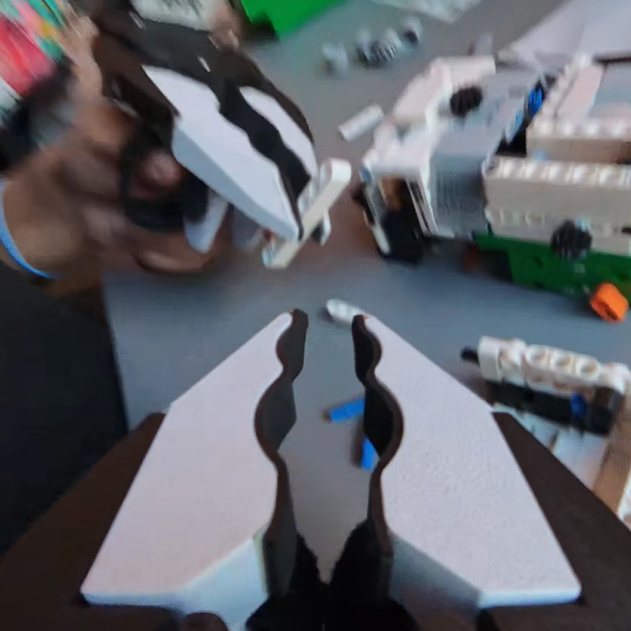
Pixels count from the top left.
Of the spot at pixel (x=626, y=285) and the spot at pixel (x=83, y=595), which lies nearer to the camera? -> The spot at pixel (x=83, y=595)
Which of the spot at pixel (x=285, y=182) and the spot at pixel (x=225, y=478) is the camera farther from? -> The spot at pixel (x=285, y=182)
Find the distance between the spot at pixel (x=100, y=27) and the camera. -> 23.8 centimetres
What distance separates the spot at pixel (x=44, y=104) from the camera? -> 93.3 centimetres
What's the camera depth reading for the spot at pixel (x=147, y=93)? -> 19.7 centimetres
I'd like to know the distance between the spot at pixel (x=147, y=93) and the spot at pixel (x=285, y=182). -> 6.4 centimetres
